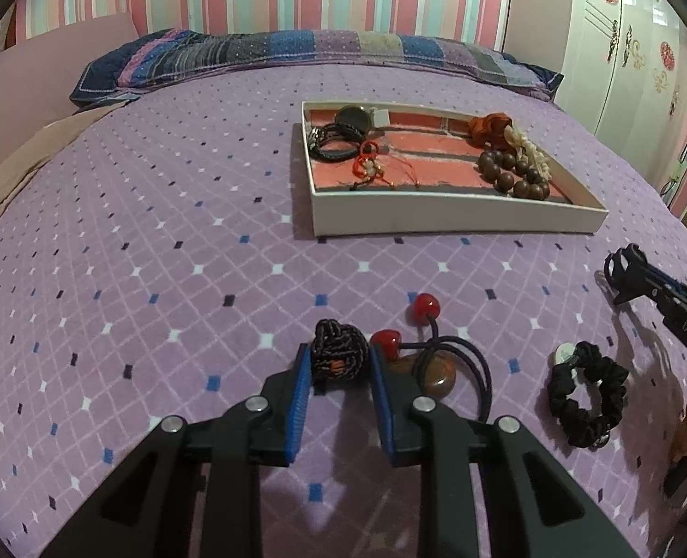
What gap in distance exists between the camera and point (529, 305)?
0.160 m

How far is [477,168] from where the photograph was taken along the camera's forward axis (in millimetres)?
289

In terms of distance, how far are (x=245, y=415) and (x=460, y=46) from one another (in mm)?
1391

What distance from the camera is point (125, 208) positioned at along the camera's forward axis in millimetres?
215

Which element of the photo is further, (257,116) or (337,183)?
(257,116)

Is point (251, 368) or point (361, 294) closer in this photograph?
point (251, 368)

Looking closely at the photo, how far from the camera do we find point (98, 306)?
0.462 feet

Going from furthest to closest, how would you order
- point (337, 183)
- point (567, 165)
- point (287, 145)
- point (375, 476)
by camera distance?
point (567, 165) → point (287, 145) → point (337, 183) → point (375, 476)

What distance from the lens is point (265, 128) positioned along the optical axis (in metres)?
0.338

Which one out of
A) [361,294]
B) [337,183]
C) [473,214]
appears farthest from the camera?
[337,183]

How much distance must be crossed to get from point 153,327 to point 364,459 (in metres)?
0.133

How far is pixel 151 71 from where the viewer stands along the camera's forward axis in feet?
2.316

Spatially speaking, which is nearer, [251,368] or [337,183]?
[251,368]

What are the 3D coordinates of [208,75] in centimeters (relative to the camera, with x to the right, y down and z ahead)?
(-48.8, -74.2, 75.2)

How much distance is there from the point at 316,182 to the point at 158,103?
666 mm

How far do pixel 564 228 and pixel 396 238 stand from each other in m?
0.187

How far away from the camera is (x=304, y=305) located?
15.6 cm

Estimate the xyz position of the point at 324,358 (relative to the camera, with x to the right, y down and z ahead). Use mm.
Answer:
(-8, 33, 114)

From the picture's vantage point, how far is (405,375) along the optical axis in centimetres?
9.2

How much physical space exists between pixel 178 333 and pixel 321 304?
0.083 meters

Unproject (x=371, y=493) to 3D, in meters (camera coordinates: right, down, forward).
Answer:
(0.012, 0.090, 0.094)

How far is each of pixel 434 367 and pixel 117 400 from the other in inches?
6.54

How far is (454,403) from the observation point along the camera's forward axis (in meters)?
0.122
